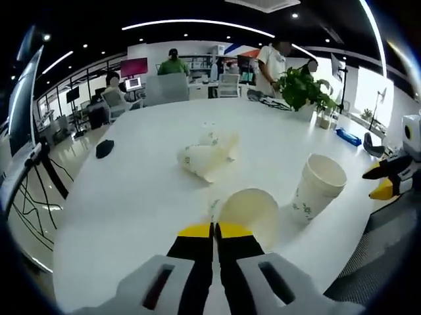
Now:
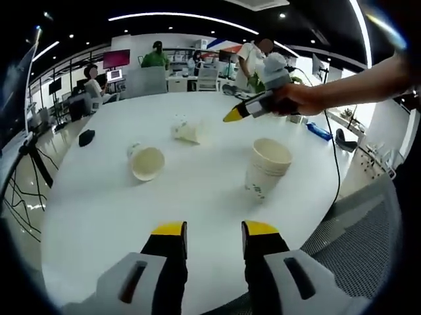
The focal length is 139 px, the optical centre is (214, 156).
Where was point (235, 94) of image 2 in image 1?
[260, 100]
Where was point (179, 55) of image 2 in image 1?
[197, 62]
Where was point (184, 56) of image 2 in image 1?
[202, 63]
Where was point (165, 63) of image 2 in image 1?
[183, 71]
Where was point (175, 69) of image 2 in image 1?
[195, 76]
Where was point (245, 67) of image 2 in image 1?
[265, 72]
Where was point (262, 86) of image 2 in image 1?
[289, 92]
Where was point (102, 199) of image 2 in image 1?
[124, 220]
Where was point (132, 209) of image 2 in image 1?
[161, 235]
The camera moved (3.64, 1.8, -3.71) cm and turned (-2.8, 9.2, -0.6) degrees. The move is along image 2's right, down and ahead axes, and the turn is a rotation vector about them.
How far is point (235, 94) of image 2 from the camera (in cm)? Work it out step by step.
Same point in image 1: (260, 100)
Lens distortion: too large to triangulate
Depth ~ 109.6 cm
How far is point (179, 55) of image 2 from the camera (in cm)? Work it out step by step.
Same point in image 1: (197, 62)
Lens distortion: too large to triangulate
Depth ~ 397.7 cm
